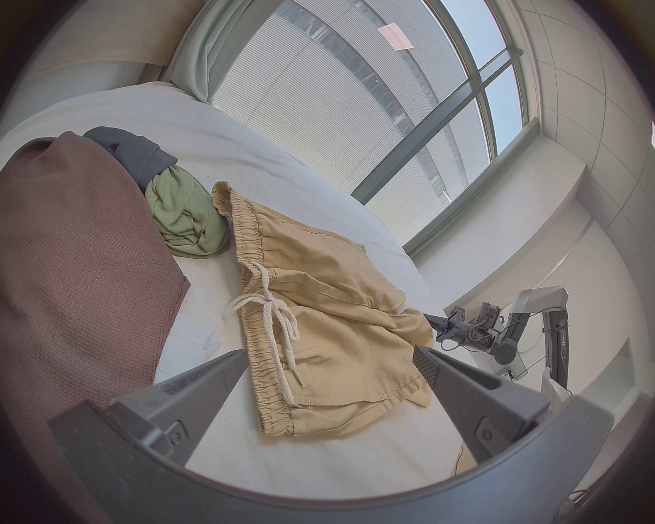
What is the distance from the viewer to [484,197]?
1.467 m

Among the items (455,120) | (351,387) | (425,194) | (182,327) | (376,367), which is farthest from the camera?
(425,194)

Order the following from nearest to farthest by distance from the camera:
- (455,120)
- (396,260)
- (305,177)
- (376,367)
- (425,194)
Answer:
(376,367) → (305,177) → (396,260) → (455,120) → (425,194)

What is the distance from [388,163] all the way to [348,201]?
567 millimetres

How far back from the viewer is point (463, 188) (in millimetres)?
1566

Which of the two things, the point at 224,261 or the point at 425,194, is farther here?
the point at 425,194

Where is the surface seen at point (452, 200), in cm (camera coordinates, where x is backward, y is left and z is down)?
(-163.2, -137.8, -69.7)

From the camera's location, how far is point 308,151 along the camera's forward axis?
1.089 metres

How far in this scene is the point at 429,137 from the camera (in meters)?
1.042

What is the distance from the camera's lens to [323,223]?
0.496 meters

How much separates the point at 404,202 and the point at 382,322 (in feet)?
5.355

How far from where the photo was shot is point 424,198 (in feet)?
5.426

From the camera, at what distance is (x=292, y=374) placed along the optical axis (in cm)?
15.3

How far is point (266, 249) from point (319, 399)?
17.2cm

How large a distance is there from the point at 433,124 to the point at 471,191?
0.895m

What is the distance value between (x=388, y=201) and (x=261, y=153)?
1302 millimetres

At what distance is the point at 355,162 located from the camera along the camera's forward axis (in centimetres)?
125.8

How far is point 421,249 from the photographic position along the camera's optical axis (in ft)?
6.144

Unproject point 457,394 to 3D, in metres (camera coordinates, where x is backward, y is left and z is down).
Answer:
(-0.050, -0.052, 0.053)

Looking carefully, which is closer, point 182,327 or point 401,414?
point 182,327

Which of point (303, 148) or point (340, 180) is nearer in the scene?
point (303, 148)

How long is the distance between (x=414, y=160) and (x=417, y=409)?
1.647m

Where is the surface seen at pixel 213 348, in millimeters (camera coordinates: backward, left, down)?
(-129, 101, 75)
